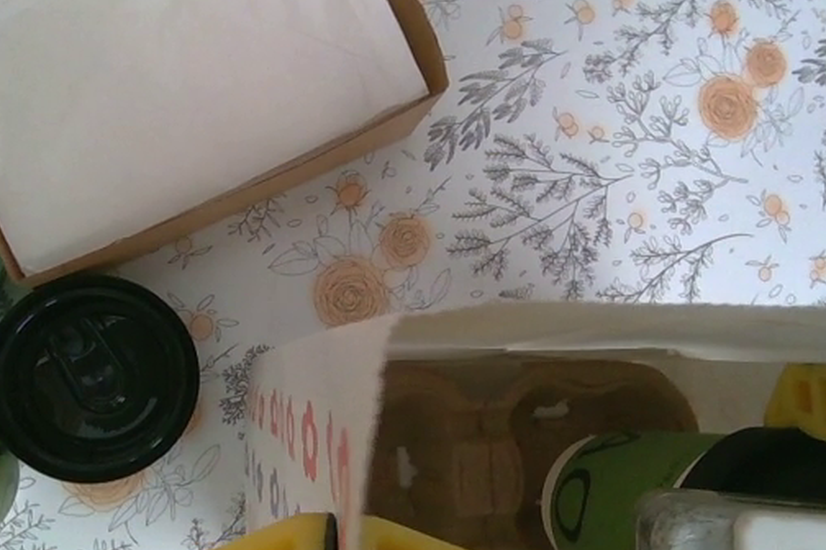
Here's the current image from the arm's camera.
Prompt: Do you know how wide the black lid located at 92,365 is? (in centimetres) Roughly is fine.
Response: about 9 centimetres

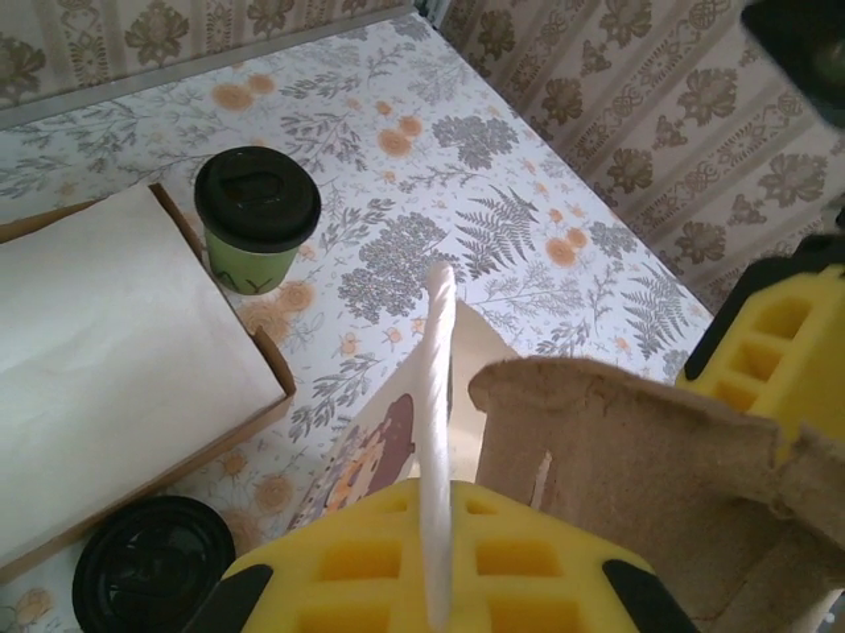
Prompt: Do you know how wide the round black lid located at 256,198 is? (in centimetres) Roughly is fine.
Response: about 9 centimetres

